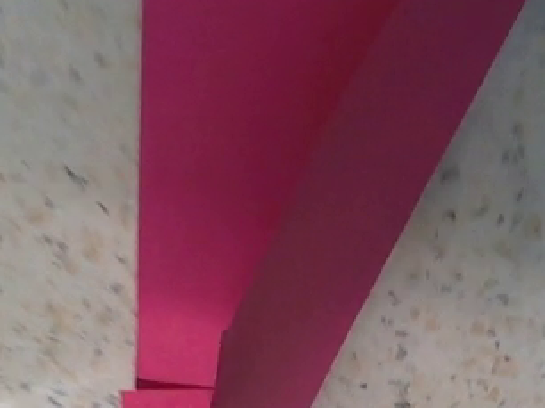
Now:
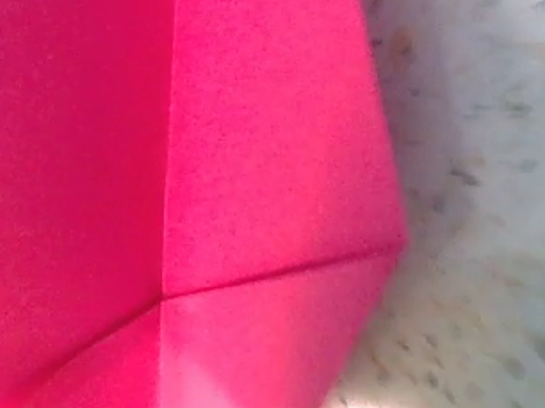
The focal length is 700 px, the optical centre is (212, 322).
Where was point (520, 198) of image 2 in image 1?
out of view
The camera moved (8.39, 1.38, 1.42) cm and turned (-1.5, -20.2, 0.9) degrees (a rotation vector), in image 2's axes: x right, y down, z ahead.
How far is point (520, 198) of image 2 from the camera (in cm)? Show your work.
Match in image 1: out of view, so can't triangulate
Estimated depth: about 9.2 cm
